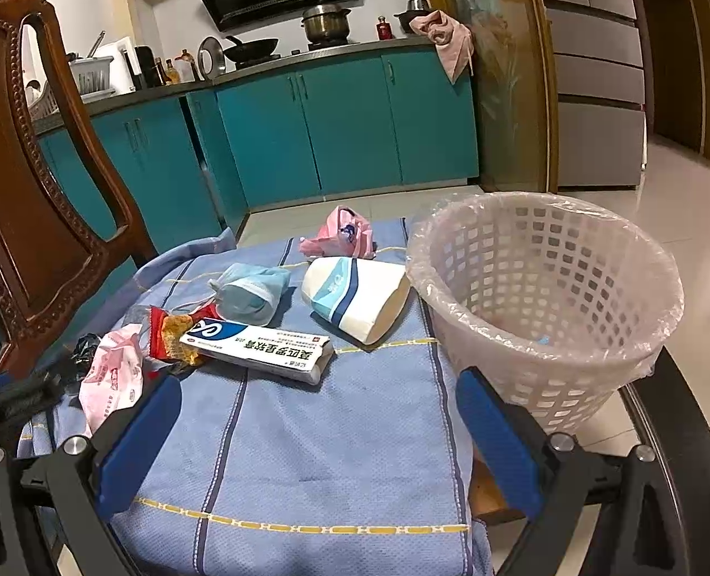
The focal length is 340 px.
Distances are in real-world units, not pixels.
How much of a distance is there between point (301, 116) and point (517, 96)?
0.998 m

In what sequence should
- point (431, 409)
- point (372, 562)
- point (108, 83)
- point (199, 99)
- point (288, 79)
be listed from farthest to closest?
point (288, 79), point (199, 99), point (108, 83), point (431, 409), point (372, 562)

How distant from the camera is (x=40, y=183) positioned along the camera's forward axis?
27.0cm

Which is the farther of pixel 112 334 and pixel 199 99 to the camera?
pixel 199 99

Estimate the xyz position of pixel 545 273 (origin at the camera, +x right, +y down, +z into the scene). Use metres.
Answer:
(0.254, -0.017, 0.406)

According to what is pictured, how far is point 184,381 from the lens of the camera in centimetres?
28.4

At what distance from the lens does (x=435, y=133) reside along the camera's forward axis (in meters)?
1.521

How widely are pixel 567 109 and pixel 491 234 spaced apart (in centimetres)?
143.8

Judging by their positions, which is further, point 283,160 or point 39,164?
point 283,160

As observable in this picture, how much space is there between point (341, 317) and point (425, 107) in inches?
58.99

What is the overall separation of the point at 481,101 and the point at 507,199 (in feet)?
4.297

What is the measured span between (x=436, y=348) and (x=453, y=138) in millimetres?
1542

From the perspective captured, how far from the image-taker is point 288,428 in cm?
22.5

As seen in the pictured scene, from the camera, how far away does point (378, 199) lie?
1.689m

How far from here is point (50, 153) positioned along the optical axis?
0.510 m

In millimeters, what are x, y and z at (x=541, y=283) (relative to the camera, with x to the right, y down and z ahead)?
(253, -5, 416)

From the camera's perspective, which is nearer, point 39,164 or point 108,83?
point 39,164

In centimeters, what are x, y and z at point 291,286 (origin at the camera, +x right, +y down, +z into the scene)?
(-7.2, -0.1, 38.4)

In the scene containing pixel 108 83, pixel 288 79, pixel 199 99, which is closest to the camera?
pixel 108 83

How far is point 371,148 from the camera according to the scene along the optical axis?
5.181ft

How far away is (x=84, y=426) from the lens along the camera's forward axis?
0.780 ft

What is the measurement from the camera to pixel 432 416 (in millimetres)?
218

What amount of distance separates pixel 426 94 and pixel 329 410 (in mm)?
1581
